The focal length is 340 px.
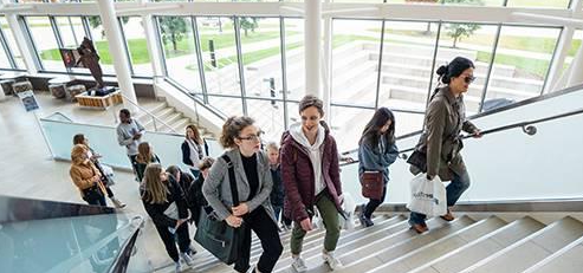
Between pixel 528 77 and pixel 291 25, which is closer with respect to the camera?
pixel 528 77

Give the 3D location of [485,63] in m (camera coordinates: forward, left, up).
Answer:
(7.74, -4.60, 1.73)

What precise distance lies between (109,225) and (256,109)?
8.81 m

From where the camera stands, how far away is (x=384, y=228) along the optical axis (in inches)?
127

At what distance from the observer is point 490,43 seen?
751cm

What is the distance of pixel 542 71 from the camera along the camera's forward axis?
7459 millimetres

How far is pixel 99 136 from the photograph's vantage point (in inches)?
277

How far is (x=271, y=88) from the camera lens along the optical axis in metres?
10.4

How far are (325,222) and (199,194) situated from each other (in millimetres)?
1117

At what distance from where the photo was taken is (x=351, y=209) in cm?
295

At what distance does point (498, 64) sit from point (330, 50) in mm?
4005

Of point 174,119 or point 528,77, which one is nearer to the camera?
point 528,77

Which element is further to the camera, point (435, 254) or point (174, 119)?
point (174, 119)

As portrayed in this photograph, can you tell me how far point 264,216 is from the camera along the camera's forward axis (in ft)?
7.79

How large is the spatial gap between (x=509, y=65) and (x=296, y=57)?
5.51 m

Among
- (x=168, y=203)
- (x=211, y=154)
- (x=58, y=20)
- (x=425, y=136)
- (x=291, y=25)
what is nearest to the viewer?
(x=425, y=136)

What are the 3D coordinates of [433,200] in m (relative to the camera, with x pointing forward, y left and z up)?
(2.59, -1.13, -0.51)

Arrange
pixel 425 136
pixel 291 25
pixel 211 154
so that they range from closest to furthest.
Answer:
pixel 425 136 < pixel 211 154 < pixel 291 25

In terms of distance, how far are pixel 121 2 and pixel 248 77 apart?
14.9 feet

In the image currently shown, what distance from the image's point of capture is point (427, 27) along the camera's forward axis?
7.89 metres

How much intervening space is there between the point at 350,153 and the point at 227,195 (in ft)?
7.89

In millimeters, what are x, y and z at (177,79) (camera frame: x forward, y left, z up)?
(11946, 3827, 1917)

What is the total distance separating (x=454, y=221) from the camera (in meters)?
2.93
